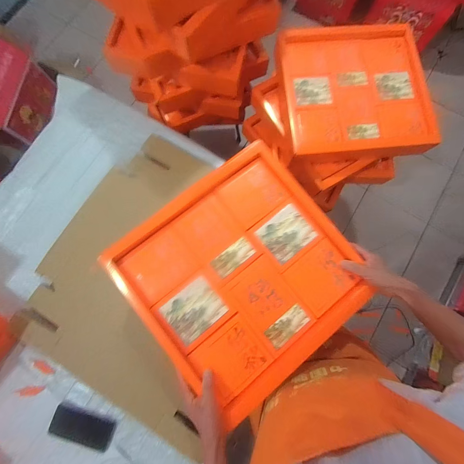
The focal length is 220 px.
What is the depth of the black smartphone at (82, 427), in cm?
59.7
